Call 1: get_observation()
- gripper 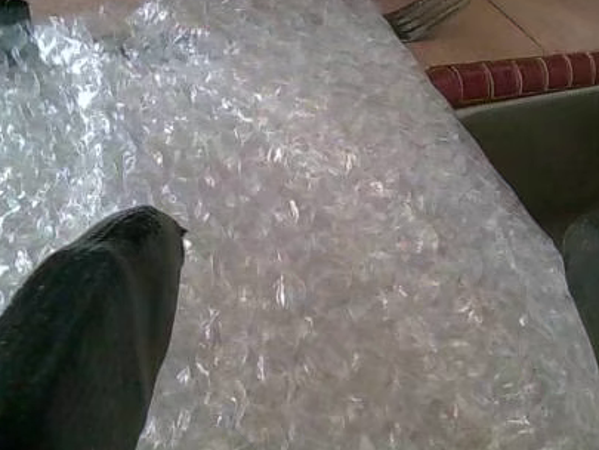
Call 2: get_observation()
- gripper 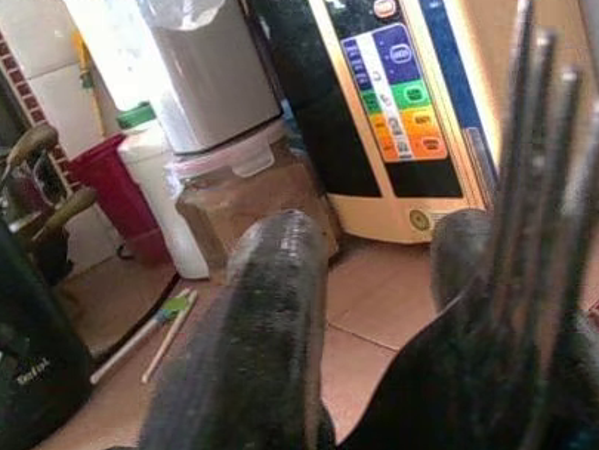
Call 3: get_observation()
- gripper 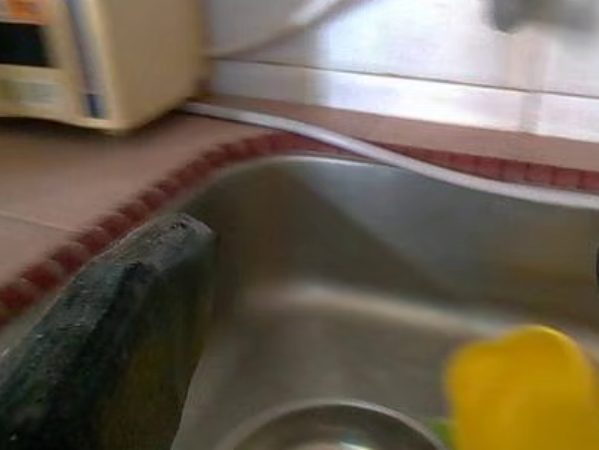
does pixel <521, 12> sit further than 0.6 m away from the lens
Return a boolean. false
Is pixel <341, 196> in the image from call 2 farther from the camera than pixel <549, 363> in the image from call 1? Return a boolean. true
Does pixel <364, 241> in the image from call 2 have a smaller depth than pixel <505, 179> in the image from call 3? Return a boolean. false
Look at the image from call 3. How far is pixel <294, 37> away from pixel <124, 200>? ~0.230 m
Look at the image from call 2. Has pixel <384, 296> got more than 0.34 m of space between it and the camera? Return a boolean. true
